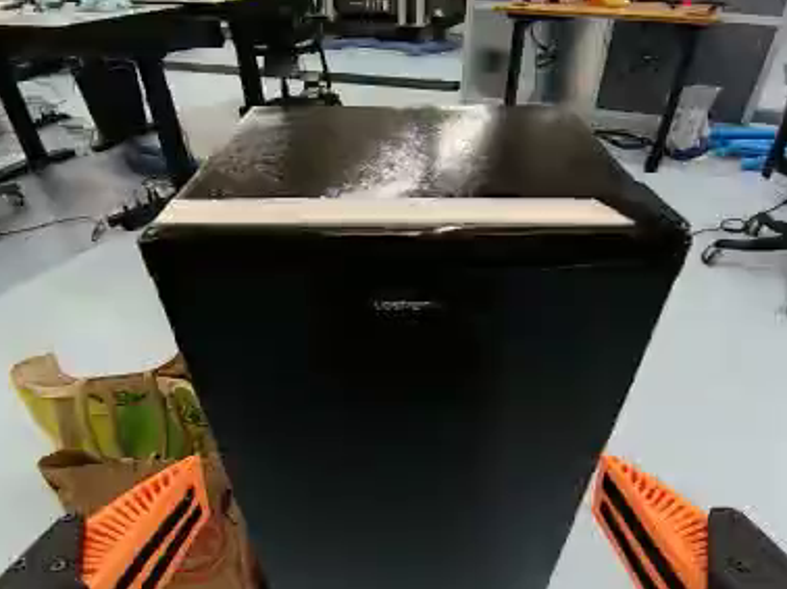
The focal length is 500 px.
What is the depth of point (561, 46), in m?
2.953
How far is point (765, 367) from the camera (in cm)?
142.0
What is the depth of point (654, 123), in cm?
284.0
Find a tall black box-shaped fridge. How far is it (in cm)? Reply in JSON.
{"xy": [413, 296], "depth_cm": 43.1}
